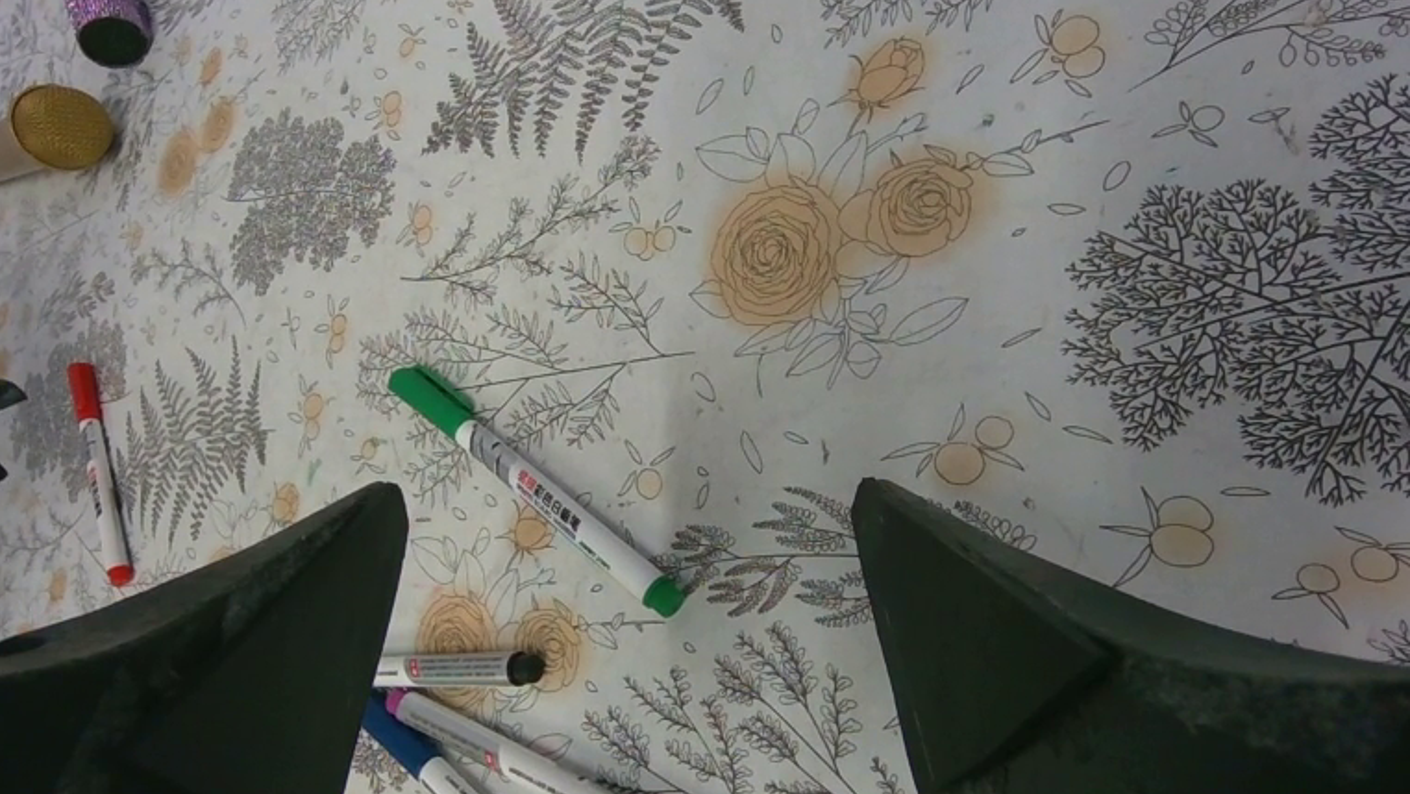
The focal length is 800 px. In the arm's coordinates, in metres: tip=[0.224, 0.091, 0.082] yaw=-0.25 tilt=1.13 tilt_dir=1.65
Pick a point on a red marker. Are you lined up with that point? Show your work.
Red marker: at (84, 374)
Spot straight below the gripper: (800, 503)
Offset right in the picture: about -0.431 m
Offset up in the picture: about 0.078 m
Picture right, in the arm's axes = (cos(yaw), sin(yaw)) = (cos(-0.25), sin(-0.25)) = (0.969, -0.247)
Picture up, in the arm's axes = (-sin(yaw), cos(yaw)) = (0.247, 0.969)
Move = offset right * picture right + offset up * picture up = -0.431 * (0.969, -0.247) + 0.078 * (0.247, 0.969) = (-0.398, 0.182) m
Goal = tip + move = (0.224, 0.091) + (-0.398, 0.182) = (-0.174, 0.273) m
Length of the move = sqrt((-0.398)^2 + 0.182^2) = 0.438 m
Lined up (within 0.02 m)? 0.438 >= 0.02, so no
